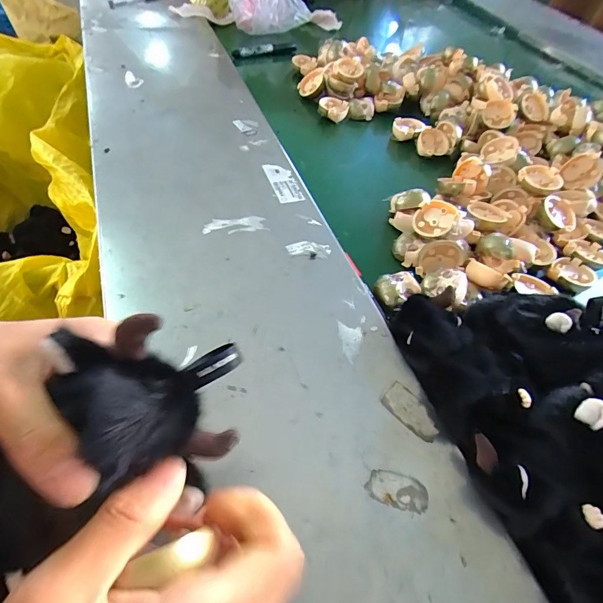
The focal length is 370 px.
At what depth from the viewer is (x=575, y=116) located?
0.595 m

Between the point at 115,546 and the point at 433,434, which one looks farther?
the point at 433,434

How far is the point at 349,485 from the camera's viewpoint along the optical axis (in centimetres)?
26.1

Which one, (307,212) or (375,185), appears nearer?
(307,212)

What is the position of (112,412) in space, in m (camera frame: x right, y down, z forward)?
(-0.073, 0.043, 0.145)

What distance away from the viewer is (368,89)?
0.655 meters

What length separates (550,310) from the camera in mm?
308

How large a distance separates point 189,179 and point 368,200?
0.766ft

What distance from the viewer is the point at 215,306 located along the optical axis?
34.5cm

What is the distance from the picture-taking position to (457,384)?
0.947 ft

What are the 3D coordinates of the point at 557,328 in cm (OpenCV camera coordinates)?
(20.3, 2.2, 29.7)

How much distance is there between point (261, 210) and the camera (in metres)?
0.435

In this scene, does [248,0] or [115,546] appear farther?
[248,0]

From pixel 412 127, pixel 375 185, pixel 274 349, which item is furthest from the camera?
pixel 412 127

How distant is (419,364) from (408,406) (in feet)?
0.128

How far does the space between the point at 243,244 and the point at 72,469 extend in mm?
285

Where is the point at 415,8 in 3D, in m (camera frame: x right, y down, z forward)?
(0.369, -0.943, 1.206)

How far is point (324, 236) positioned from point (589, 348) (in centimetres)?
25.8

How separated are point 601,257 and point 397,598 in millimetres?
452

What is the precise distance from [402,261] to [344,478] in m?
0.259

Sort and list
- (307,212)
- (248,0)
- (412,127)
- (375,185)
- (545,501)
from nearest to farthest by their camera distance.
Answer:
(545,501) → (307,212) → (375,185) → (412,127) → (248,0)

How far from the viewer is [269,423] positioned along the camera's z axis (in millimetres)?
284

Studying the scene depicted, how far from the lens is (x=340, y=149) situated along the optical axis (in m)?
0.560
